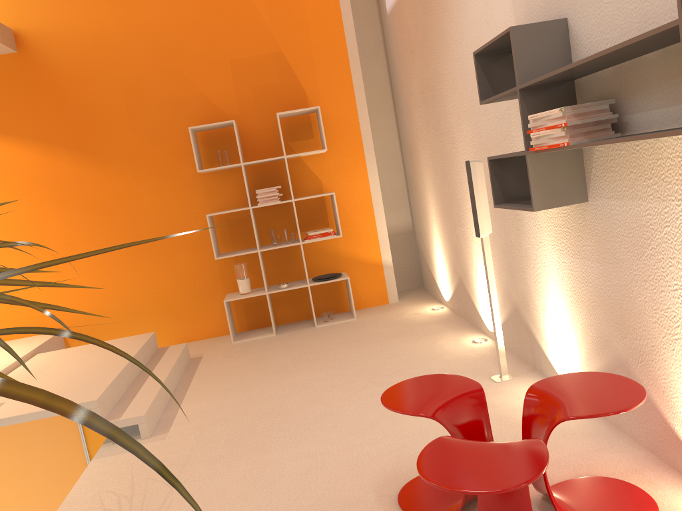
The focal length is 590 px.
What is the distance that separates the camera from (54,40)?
538 cm

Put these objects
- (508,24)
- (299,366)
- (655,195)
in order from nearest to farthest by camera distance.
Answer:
(655,195) < (508,24) < (299,366)

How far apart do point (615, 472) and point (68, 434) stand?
4888 mm

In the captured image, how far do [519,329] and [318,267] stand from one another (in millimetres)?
2569

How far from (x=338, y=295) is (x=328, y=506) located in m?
3.50

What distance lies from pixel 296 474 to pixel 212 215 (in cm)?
340

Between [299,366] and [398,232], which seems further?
[398,232]

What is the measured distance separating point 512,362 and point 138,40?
4.33 meters

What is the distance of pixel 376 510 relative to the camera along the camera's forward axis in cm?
240

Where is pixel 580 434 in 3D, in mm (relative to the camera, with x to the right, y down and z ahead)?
(1105, 825, 2726)

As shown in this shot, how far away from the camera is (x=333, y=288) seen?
5.92 meters

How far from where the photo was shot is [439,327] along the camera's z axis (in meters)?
4.86

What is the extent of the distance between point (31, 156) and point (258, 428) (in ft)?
12.1

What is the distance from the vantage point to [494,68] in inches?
117

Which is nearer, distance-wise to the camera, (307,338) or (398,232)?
(307,338)

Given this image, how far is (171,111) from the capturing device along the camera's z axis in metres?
5.56

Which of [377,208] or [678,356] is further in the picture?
[377,208]

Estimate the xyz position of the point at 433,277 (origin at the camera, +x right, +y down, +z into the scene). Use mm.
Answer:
(909, 212, 5780)

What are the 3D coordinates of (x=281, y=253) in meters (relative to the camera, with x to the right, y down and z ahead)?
(-0.59, -0.02, 5.82)

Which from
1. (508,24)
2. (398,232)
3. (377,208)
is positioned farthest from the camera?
(398,232)

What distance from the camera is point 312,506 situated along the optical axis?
2509 mm

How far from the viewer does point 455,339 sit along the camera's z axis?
14.7 feet

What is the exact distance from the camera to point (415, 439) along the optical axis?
295 centimetres
